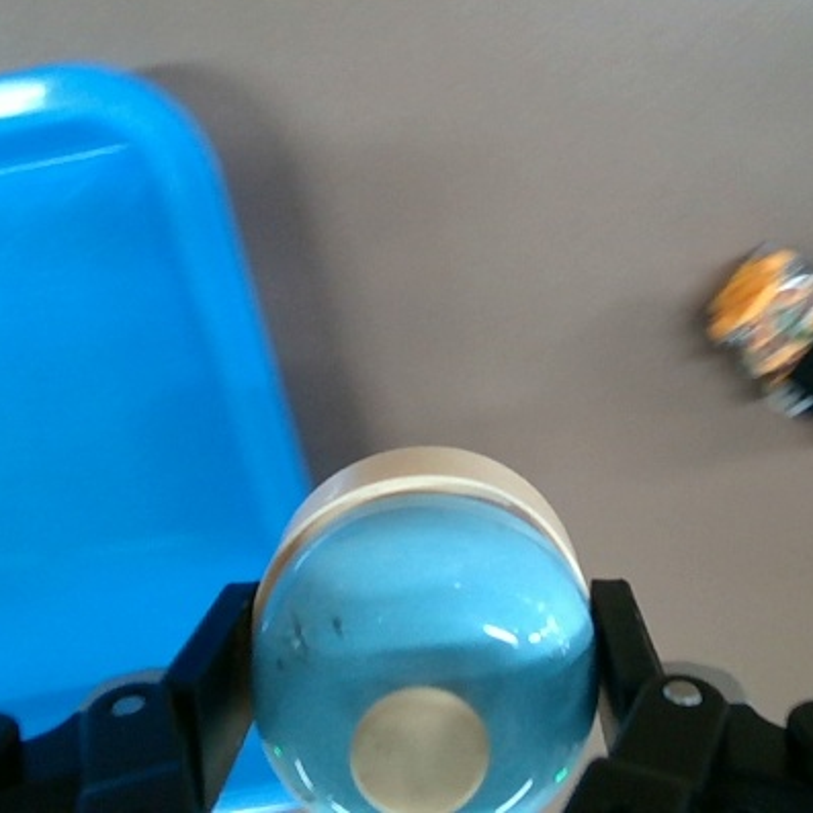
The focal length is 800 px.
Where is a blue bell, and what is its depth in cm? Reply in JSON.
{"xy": [424, 635], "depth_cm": 11.8}
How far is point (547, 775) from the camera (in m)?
0.12
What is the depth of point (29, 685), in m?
0.30
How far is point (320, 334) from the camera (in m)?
0.27
